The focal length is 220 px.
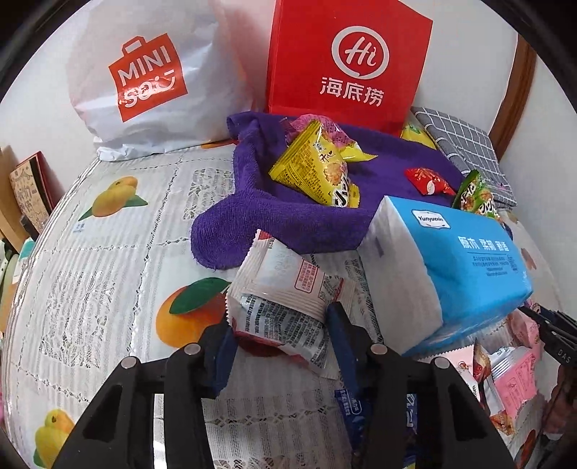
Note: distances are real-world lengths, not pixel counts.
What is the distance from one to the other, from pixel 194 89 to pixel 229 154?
0.093 metres

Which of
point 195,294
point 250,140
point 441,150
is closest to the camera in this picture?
point 195,294

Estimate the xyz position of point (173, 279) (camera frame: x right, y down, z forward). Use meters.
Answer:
(-0.072, 0.018, 0.131)

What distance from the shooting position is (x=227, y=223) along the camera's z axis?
13.1 cm

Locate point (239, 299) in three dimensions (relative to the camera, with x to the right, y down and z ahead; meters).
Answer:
(-0.020, 0.022, 0.097)

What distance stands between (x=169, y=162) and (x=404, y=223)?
24.7 cm

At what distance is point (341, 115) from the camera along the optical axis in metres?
0.269

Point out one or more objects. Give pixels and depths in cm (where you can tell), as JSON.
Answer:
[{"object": "red paper bag", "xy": [346, 61]}, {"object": "white shopping bag", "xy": [144, 83]}, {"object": "blue tissue pack", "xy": [447, 267], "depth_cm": 9.0}, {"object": "white snack packet", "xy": [285, 289], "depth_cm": 10.3}, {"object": "purple towel", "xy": [289, 217], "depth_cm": 13.3}, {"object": "yellow snack bag", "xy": [314, 170], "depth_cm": 16.9}]

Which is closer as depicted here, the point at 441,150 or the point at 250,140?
the point at 250,140

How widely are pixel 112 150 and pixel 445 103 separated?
664 mm

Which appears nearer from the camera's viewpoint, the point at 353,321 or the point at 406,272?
the point at 406,272

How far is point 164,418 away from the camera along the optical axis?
4.2cm

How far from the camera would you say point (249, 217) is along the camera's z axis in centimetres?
13.0

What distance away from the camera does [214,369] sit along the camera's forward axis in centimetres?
6.9

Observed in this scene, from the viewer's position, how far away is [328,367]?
0.108m

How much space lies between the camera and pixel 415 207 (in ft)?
0.379

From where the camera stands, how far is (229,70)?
19.1 centimetres

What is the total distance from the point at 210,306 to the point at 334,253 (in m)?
0.095
